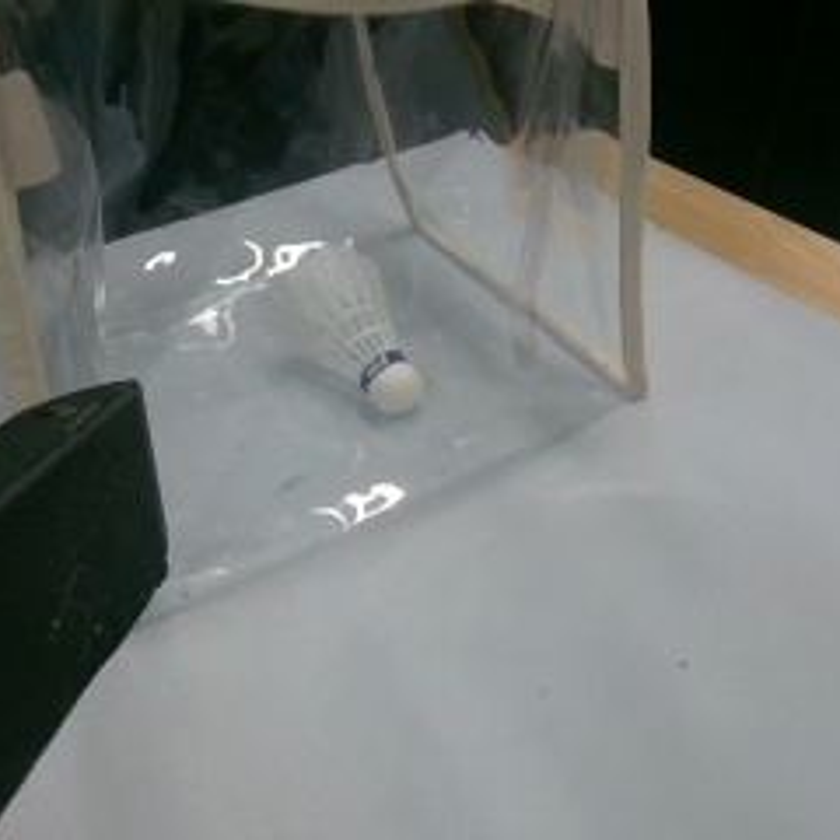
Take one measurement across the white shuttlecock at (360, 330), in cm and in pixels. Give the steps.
True size ≈ 4.5 cm
Endpoints: (309, 356), (391, 315)
Size in pixels = √((391 - 309)² + (356 - 315)²) = 92 px
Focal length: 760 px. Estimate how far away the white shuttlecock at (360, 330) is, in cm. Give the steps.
Depth = focal length × true size / size in pixels = 760 × 4.5 / 92 = 37.2 cm
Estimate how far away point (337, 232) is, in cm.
48.6
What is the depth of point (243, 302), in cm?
42.9
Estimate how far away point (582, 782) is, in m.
0.226
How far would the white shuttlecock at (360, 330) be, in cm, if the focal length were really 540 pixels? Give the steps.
Depth = focal length × true size / size in pixels = 540 × 4.5 / 92 = 26.4 cm
